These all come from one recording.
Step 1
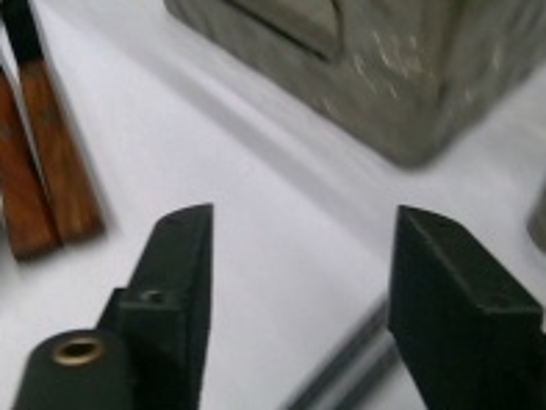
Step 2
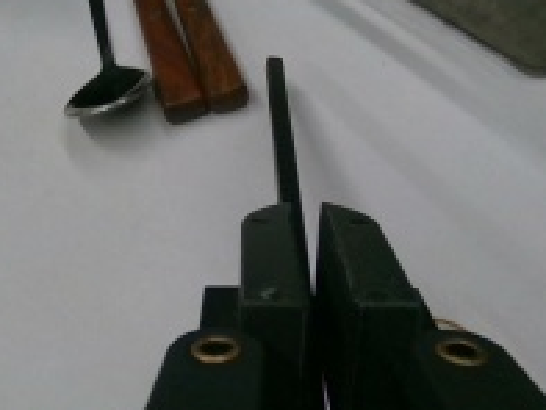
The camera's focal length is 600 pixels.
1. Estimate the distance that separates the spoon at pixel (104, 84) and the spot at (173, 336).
0.115 m.
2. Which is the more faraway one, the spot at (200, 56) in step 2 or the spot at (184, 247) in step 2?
The spot at (200, 56) in step 2.
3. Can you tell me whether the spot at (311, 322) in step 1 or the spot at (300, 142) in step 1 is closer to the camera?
The spot at (311, 322) in step 1.
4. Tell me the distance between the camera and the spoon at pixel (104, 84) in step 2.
0.240 m.
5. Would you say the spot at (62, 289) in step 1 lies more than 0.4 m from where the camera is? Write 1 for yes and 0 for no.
0
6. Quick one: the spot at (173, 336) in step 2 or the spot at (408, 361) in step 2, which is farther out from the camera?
The spot at (173, 336) in step 2.
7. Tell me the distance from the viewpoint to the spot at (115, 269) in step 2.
0.191 m.
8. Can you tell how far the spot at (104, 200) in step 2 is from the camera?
0.210 m.
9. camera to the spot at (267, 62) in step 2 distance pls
0.231 m.
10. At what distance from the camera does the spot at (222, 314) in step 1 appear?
0.188 m.
